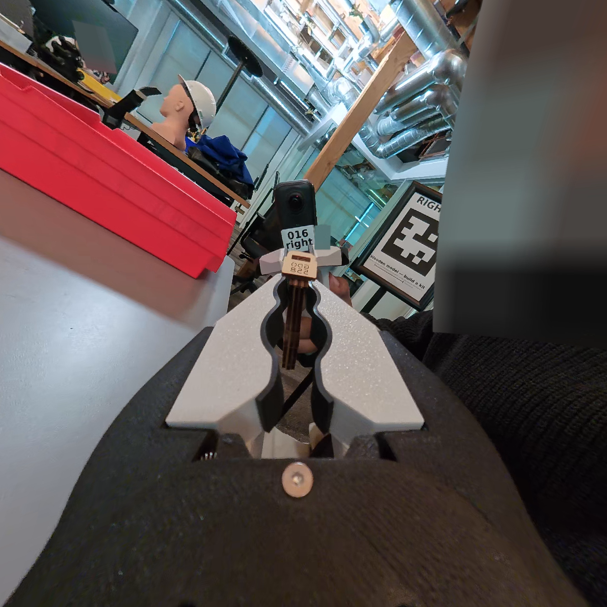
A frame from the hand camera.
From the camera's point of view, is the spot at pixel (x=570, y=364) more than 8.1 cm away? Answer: yes
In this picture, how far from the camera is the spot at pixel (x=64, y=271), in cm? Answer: 23.1 cm
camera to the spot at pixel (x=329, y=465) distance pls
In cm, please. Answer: 5.2 cm
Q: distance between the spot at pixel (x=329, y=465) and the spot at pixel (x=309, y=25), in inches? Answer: 195.7 in
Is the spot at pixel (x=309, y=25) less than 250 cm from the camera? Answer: no
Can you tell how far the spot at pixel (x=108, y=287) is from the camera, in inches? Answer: 10.0 in
